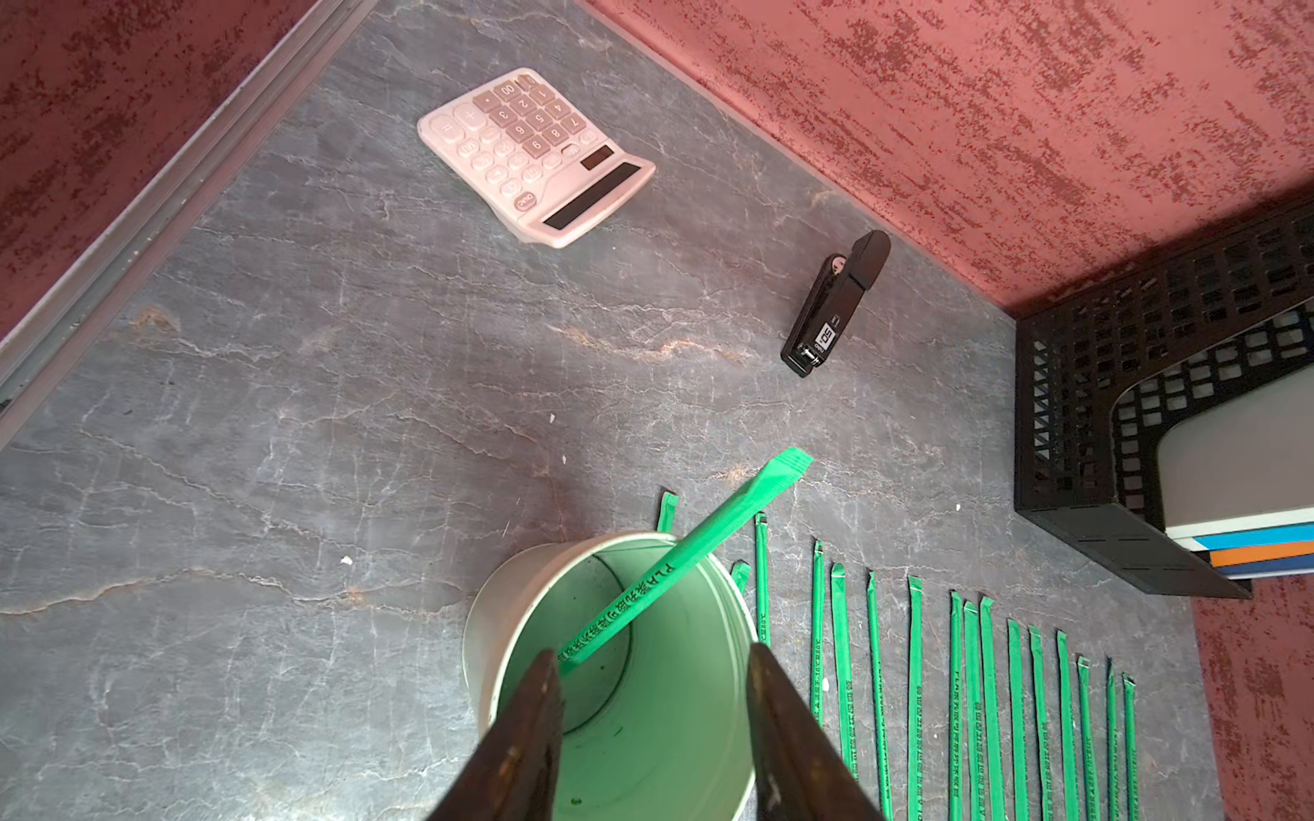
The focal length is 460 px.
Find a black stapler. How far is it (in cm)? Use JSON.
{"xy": [835, 306], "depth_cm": 41.7}
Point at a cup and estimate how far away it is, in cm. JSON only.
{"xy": [668, 731], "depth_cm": 22.1}
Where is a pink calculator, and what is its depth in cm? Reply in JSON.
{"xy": [532, 155], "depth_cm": 35.2}
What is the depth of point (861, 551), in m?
0.414
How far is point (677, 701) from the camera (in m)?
0.228
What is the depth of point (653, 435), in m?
0.360
